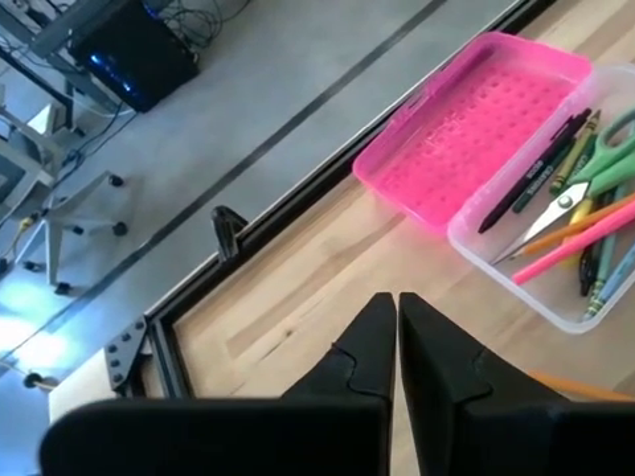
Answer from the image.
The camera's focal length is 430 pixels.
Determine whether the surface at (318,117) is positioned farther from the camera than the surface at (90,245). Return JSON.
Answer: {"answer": false}
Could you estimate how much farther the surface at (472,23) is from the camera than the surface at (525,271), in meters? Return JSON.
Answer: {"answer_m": 1.49}
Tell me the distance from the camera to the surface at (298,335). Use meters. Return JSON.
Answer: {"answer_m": 0.42}
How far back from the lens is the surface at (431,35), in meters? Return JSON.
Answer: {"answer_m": 1.89}
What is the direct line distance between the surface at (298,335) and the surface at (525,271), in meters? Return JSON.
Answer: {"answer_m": 0.22}
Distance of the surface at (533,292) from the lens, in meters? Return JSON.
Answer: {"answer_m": 0.32}
